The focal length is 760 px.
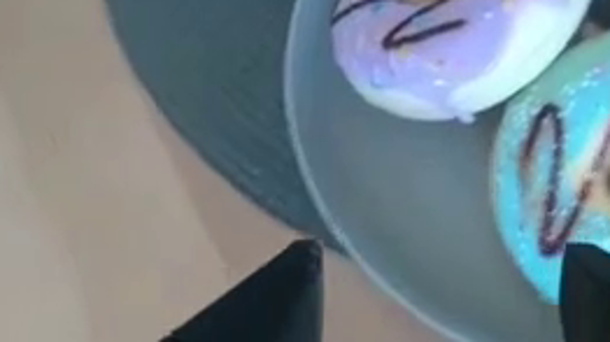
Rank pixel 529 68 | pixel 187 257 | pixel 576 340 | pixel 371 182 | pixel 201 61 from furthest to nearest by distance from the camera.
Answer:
pixel 201 61 → pixel 187 257 → pixel 371 182 → pixel 529 68 → pixel 576 340

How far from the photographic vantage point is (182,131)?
272mm

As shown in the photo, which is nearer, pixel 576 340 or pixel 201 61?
pixel 576 340

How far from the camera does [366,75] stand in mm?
218

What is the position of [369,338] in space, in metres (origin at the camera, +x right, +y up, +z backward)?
(0.020, -0.051, -0.232)

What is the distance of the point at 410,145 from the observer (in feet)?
0.783

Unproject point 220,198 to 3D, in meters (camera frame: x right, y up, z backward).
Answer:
(-0.028, -0.009, -0.260)

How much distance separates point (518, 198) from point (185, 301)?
4.51 inches

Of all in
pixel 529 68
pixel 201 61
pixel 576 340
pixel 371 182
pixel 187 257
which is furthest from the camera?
pixel 201 61

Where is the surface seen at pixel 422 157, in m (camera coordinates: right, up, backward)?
(0.037, 0.004, -0.237)

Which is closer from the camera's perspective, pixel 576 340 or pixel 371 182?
pixel 576 340

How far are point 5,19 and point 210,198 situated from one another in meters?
0.121

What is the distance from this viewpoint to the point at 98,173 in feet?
0.907

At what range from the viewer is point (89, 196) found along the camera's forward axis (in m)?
0.274

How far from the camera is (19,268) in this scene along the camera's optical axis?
273 millimetres

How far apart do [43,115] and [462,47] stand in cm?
16.8

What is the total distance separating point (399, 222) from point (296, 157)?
1.79 inches

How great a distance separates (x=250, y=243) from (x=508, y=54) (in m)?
0.107

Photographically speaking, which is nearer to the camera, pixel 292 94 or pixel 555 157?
pixel 555 157

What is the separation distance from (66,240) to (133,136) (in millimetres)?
43

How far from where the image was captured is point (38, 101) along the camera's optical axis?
0.964 ft

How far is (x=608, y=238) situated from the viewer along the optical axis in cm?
18.8

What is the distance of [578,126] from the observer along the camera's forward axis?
0.195 metres
